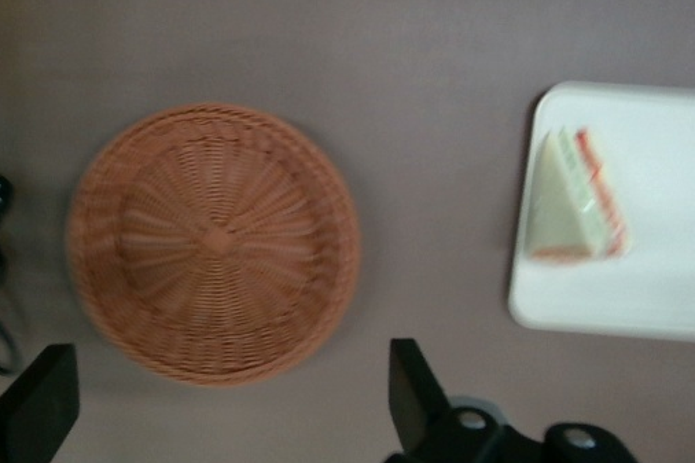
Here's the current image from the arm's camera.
**Question:** Is the basket @ 214,236 more than 10 cm in width? Answer yes or no.
**Answer:** yes

**Question:** How far does the basket @ 214,236 lie from the point of view of this shot?
**Answer:** 57.7 cm

